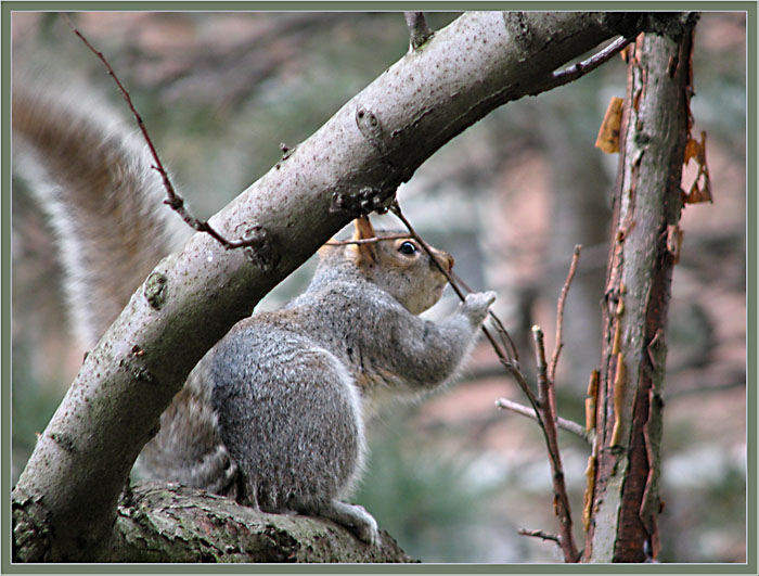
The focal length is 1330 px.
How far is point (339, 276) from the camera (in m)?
0.921
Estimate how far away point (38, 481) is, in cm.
60.6
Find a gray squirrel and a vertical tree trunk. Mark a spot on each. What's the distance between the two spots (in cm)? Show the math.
Gray squirrel: pixel (266, 359), depth ~ 77.6 cm
Vertical tree trunk: pixel (641, 304), depth ~ 78.7 cm
Difference across the image ~ 22.4 cm
Depth difference = 78.7 - 77.6 = 1.1 cm
Total distance = sqrt(difference across the image**2 + depth difference**2) = sqrt(22.4**2 + 1.1**2) = 22.4 cm
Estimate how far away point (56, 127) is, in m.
0.689
